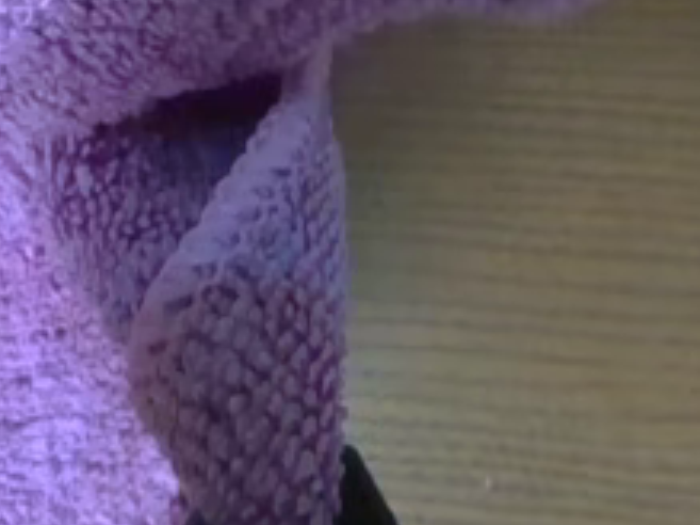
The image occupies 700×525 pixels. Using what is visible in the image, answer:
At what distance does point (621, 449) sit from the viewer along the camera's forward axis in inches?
8.46

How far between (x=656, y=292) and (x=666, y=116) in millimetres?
34

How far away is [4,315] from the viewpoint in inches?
7.16

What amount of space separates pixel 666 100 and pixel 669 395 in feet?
0.192

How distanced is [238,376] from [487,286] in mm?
126

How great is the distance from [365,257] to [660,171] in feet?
0.188

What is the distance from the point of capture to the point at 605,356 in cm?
20.8

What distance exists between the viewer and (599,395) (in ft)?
0.691

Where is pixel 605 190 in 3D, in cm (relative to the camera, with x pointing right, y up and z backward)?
(4.8, 1.4, -19.8)

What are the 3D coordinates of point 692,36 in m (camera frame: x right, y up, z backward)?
(0.062, 0.041, -0.191)

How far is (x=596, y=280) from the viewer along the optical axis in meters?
0.203

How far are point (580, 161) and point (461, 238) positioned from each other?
26mm

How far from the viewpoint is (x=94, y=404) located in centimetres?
18.5

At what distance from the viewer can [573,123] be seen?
0.635 feet

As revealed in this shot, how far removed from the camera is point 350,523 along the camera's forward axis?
0.259 ft

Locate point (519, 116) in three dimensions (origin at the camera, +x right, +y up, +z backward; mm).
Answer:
(31, 27, -192)

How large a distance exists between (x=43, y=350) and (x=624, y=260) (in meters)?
0.110

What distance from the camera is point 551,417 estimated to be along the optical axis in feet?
0.693

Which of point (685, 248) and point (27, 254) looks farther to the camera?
point (685, 248)
